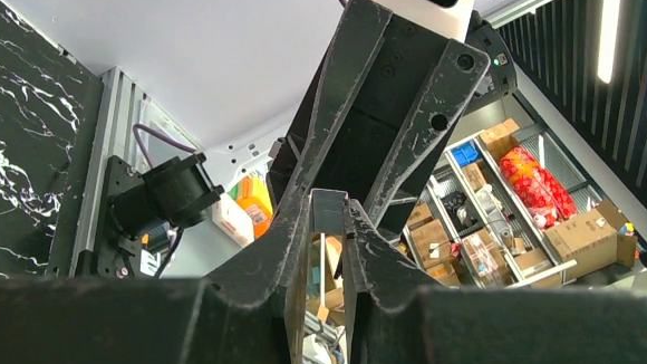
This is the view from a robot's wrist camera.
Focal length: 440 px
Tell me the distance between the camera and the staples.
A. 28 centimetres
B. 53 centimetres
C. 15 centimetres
C. 15 centimetres
